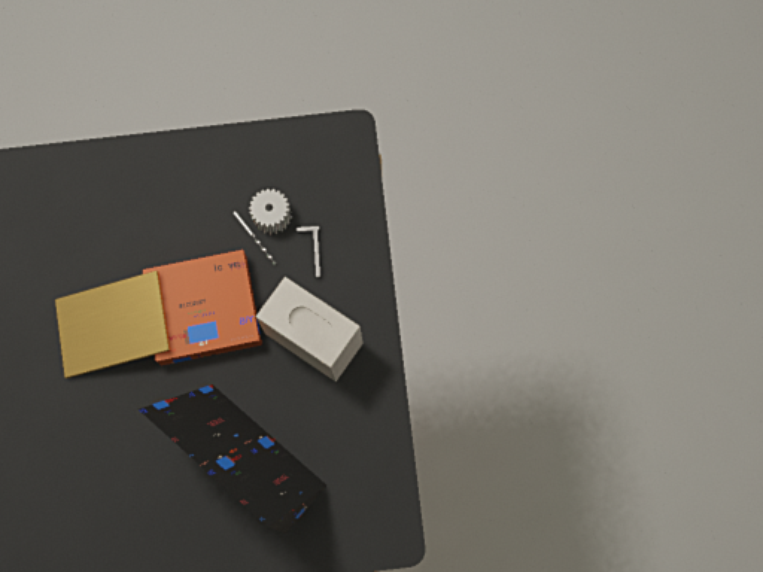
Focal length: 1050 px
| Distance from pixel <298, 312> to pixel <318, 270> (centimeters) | 7.4 cm |
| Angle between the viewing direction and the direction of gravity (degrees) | 16° |
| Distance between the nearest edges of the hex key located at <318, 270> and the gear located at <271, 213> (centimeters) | 0.9 cm |
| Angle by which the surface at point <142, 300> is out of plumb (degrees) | 77° |
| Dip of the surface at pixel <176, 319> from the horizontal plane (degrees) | 0° |
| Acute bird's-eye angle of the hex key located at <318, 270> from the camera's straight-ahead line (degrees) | 1° |
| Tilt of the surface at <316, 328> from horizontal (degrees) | 1° |
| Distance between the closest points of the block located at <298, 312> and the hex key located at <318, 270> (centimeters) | 2.4 cm |
